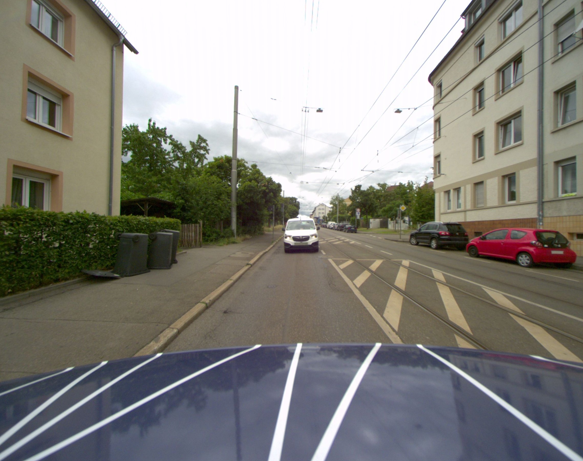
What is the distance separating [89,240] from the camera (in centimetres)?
535

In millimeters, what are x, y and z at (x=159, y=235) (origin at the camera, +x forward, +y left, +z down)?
(7593, 4178, 158)

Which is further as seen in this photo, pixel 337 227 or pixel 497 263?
pixel 337 227

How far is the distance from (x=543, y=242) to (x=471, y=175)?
8.50m

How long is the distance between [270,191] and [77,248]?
12.2m

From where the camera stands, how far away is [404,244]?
18198mm

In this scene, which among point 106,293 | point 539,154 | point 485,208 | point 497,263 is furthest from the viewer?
point 485,208

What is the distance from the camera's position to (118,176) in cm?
971

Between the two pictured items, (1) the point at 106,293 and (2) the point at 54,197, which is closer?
(1) the point at 106,293

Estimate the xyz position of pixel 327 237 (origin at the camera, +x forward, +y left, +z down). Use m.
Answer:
(25.55, -3.99, 0.74)

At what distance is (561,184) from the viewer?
10.3 m

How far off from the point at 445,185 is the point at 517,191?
6636mm

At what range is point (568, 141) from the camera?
9859 millimetres

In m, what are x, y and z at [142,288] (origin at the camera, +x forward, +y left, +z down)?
(5.48, 3.39, 1.31)

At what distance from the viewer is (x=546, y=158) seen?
10782 mm

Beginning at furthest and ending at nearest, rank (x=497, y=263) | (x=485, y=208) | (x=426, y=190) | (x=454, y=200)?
1. (x=426, y=190)
2. (x=454, y=200)
3. (x=485, y=208)
4. (x=497, y=263)

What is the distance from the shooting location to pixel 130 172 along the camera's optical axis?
16.4 m

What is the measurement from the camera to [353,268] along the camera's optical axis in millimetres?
8527

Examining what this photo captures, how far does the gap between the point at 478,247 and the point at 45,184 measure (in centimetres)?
1637

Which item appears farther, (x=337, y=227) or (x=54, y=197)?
(x=337, y=227)

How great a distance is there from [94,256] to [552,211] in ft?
57.9

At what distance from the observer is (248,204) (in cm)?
1785

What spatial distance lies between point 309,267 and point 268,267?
153cm
